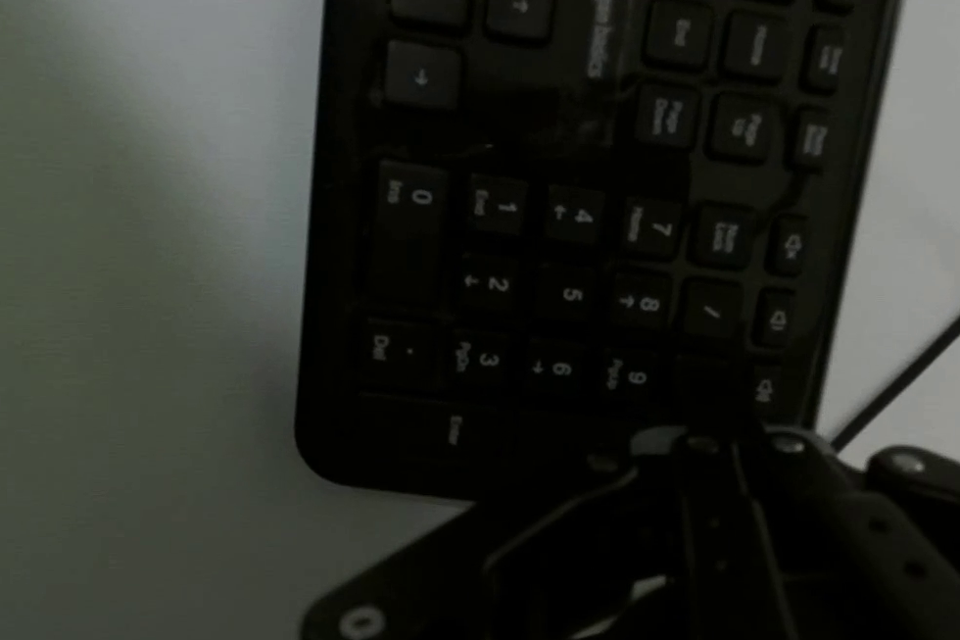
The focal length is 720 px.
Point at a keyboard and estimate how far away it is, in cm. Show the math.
Position in the image: (591, 143)
Opposite edges: (309, 243), (850, 243)
Size in the image = 850 - 309 = 541 px
Real size: about 13.7 cm
Distance = focal length * real size / size in the image = 720 * 13.7 / 541 = 18.2 cm
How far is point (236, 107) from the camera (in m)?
0.17
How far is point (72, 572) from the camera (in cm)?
19.1
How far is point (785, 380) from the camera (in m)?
0.19
